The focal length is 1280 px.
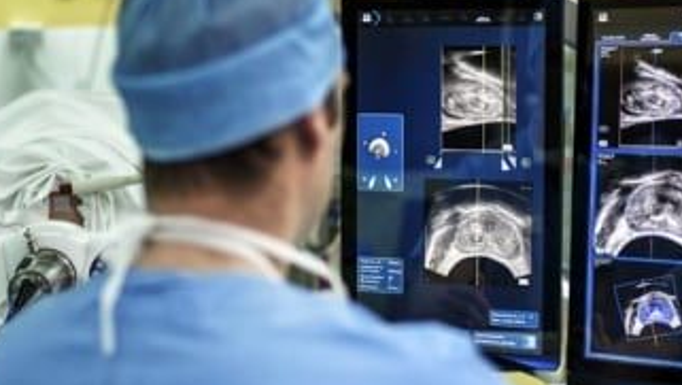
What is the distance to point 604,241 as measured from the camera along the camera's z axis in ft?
5.37

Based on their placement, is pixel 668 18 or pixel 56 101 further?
pixel 56 101

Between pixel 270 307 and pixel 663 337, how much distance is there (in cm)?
88

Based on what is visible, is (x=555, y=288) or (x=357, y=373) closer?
(x=357, y=373)

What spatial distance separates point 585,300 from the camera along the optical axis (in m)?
1.66

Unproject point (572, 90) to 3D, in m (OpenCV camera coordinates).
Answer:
(0.31, -0.14, 1.75)

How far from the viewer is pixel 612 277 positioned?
1644 mm

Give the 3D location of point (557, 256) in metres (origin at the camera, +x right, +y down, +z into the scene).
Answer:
(0.28, 0.08, 1.68)

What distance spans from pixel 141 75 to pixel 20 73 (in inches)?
135

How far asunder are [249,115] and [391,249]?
84 cm

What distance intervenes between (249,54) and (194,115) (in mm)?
58

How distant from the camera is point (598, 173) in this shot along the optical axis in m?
1.63

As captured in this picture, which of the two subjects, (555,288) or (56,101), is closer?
(555,288)

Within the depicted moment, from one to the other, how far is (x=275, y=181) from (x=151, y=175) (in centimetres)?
9

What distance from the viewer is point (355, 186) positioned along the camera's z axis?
1.71 meters

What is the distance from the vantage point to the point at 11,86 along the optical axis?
423 centimetres

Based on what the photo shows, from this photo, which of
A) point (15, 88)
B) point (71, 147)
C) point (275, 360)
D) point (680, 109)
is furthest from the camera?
point (15, 88)

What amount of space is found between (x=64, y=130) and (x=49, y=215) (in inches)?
15.9

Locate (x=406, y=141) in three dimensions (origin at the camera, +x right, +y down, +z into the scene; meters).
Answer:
(0.09, -0.07, 1.69)

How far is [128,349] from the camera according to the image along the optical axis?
885 mm

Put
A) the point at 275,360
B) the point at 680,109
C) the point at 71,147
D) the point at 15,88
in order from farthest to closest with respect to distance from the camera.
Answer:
the point at 15,88 > the point at 71,147 > the point at 680,109 > the point at 275,360

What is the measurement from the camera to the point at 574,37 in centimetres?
167

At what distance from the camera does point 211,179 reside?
0.92 metres
